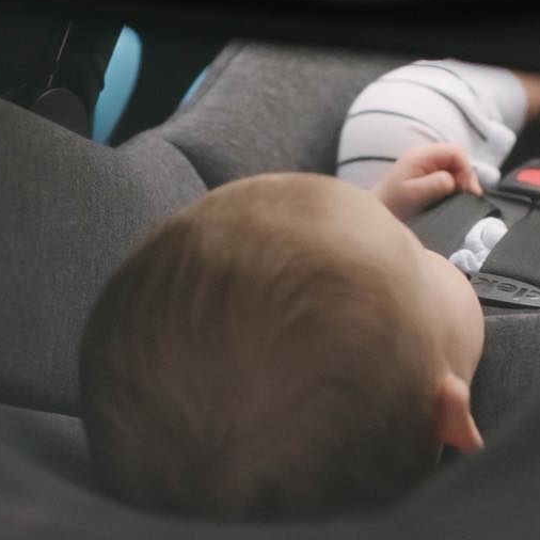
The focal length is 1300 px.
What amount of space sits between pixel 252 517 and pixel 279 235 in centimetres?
15

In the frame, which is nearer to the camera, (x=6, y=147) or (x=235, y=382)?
(x=235, y=382)

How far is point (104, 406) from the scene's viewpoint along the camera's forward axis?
558 mm

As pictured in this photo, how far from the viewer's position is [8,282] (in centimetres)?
65

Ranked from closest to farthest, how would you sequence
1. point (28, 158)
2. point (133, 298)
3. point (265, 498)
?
point (265, 498)
point (133, 298)
point (28, 158)

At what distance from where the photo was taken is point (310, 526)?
1.20ft

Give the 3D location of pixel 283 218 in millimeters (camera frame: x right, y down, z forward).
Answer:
(6, -23, 591)

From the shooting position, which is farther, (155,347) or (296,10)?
(155,347)

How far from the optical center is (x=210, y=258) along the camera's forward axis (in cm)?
57

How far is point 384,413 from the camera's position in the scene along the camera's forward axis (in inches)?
20.4

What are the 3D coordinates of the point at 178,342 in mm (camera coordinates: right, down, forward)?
(-37, 29, 529)

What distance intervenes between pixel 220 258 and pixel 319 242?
1.7 inches

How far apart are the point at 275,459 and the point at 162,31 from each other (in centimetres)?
17

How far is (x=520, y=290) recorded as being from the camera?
0.82m

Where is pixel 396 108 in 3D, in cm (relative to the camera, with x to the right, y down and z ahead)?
(10, -12, 99)

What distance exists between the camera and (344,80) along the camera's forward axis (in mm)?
1094

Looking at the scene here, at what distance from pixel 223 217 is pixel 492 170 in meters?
0.41

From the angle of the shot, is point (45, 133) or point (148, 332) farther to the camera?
point (45, 133)

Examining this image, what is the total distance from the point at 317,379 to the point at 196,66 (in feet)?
2.21

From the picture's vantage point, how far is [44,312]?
0.69 metres

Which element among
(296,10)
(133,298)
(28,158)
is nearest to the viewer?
(296,10)

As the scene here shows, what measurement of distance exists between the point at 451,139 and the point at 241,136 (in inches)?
6.7

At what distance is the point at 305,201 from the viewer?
0.62 m
